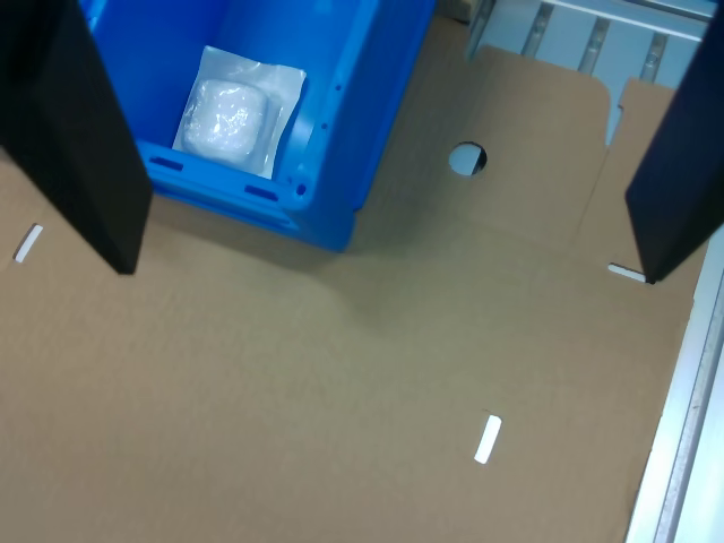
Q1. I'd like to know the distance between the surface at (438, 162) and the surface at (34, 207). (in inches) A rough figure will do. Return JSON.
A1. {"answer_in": 11}

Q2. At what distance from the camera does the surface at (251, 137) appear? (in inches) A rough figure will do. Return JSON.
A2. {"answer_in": 17}

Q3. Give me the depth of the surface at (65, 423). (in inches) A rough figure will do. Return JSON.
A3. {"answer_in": 16}

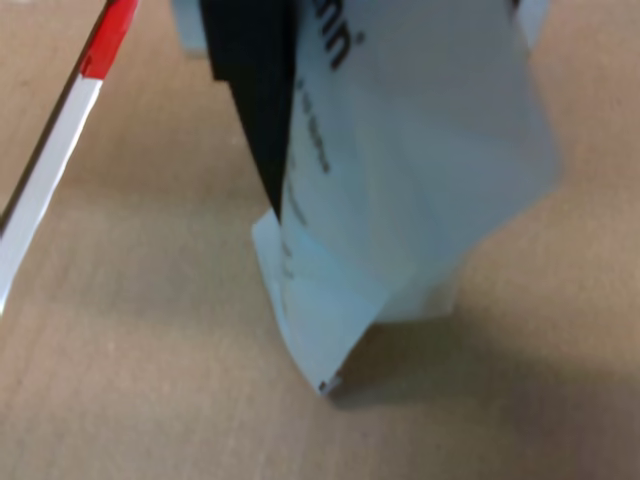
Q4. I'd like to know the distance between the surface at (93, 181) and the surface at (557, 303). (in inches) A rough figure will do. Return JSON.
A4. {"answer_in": 4}

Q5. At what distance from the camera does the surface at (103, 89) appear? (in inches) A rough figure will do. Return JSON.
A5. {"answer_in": 6}

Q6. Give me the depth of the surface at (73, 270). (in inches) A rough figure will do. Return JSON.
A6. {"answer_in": 5}

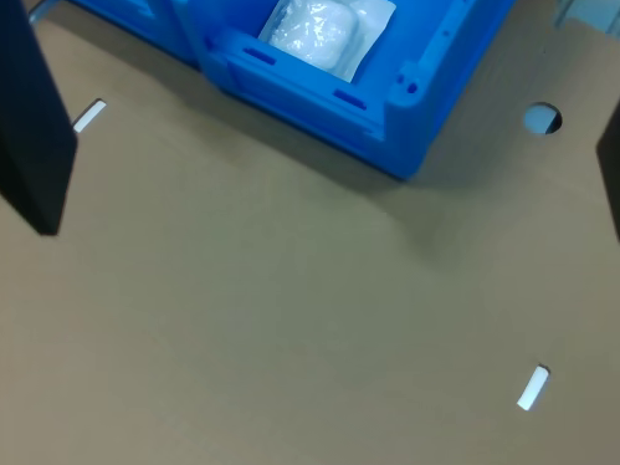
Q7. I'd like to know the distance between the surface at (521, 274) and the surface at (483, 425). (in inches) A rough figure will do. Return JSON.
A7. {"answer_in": 4}

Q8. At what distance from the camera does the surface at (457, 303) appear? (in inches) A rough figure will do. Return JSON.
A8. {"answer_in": 17}

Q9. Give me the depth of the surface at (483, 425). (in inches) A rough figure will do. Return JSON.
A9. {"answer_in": 16}

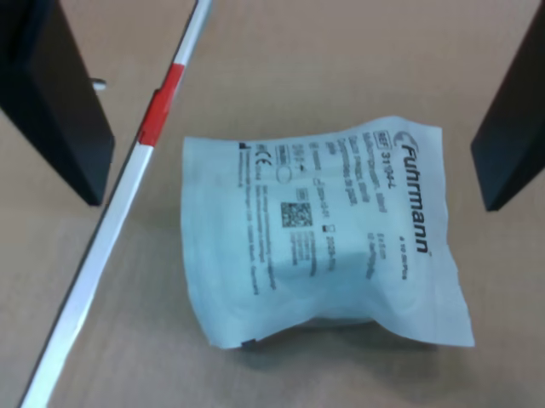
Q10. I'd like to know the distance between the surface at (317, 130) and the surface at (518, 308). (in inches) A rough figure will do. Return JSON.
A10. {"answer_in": 4}

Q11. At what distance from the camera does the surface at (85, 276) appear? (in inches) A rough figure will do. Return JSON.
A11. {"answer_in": 7}

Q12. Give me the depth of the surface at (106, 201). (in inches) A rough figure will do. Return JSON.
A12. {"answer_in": 8}

